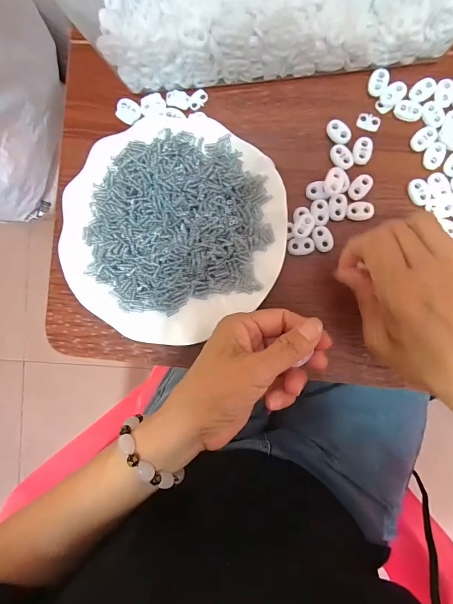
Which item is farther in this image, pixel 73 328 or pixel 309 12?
pixel 73 328

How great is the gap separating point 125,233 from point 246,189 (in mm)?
109

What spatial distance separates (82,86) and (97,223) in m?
0.14

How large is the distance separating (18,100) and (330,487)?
0.71 meters

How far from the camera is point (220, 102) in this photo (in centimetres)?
31.4

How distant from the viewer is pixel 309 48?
26.6 cm

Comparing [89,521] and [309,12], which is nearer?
[89,521]

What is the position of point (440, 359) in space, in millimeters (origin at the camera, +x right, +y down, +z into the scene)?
(130, 35, 210)

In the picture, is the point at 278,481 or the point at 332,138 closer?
the point at 332,138

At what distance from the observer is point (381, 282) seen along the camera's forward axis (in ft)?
0.71

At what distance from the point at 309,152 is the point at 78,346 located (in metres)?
0.27

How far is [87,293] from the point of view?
291mm

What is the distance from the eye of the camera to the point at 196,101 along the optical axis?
309mm

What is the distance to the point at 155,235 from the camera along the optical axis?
11.73 inches

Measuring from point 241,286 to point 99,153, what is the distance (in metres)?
0.17

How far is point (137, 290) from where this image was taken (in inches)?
11.57

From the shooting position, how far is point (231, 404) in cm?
21.9

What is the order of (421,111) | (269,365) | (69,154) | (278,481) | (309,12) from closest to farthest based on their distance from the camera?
(269,365) → (309,12) → (421,111) → (69,154) → (278,481)

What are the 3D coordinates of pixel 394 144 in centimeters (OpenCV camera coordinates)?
(14.4, -13.5, 29.7)

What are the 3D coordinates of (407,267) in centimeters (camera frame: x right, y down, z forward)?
(11.2, -2.1, 21.3)

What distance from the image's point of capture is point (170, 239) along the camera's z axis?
296 millimetres

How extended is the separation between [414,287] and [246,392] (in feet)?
0.39

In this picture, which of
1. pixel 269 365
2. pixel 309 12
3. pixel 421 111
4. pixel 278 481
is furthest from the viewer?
pixel 278 481
